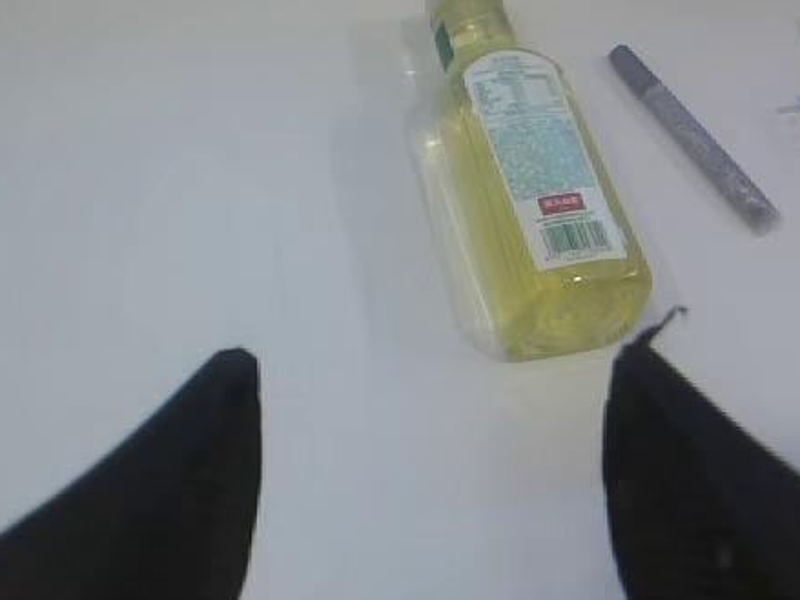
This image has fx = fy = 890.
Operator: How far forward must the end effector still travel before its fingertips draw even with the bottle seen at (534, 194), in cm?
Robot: 23.7 cm
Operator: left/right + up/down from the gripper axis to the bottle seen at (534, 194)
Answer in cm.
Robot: right: 4.4 cm, down: 6.7 cm
